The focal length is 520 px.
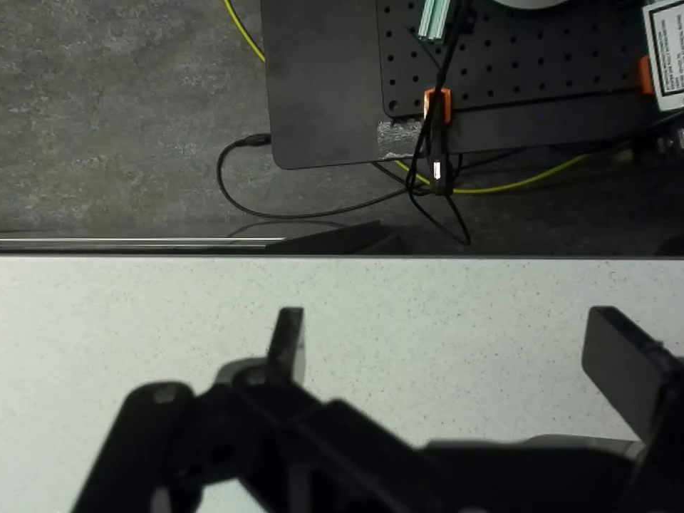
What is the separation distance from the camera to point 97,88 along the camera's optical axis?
1.655 meters

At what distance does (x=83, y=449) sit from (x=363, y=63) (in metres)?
0.545

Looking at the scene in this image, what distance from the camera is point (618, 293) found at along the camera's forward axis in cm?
43.1

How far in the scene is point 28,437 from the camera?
611 mm

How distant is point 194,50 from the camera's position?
1552 millimetres

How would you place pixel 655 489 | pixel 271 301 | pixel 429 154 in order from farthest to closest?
pixel 429 154 > pixel 271 301 > pixel 655 489

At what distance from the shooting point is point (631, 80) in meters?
0.524

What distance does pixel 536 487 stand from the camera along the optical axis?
0.282 feet

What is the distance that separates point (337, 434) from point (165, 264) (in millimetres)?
489

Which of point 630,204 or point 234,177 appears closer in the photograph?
point 630,204

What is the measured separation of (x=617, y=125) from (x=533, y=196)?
80.1 cm

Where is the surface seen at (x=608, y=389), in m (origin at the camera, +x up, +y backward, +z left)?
(-0.037, -0.145, -0.074)

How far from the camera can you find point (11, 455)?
2.037 ft

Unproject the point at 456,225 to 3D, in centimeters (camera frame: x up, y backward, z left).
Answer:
(8.2, -138.5, -30.3)

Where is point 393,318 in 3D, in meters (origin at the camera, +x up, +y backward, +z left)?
(-0.058, -0.484, -0.048)

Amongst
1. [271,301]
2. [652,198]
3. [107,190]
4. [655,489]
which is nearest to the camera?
[655,489]

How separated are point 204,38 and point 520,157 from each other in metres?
0.968

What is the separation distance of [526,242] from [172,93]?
3.653ft

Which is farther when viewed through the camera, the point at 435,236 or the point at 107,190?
the point at 107,190

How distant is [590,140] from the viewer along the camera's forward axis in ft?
1.804

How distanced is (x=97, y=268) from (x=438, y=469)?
55.9 cm

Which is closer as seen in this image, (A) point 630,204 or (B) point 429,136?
(B) point 429,136

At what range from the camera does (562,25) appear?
53.4cm
